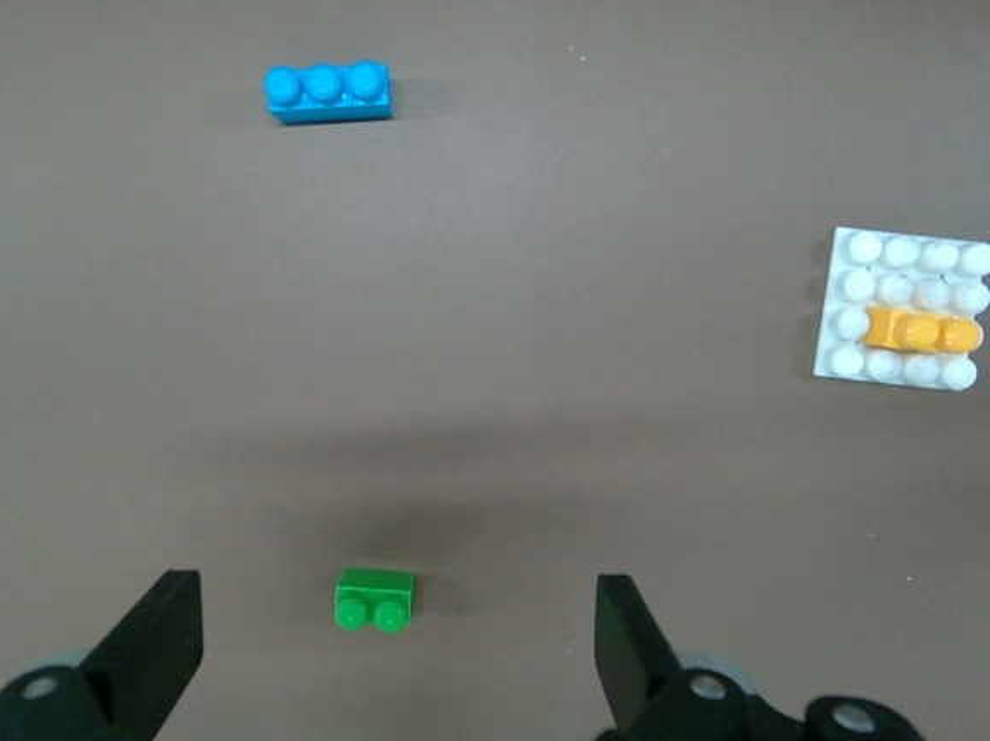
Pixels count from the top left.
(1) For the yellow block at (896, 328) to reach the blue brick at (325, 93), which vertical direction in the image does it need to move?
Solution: up
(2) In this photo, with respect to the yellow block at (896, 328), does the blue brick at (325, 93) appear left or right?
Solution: left
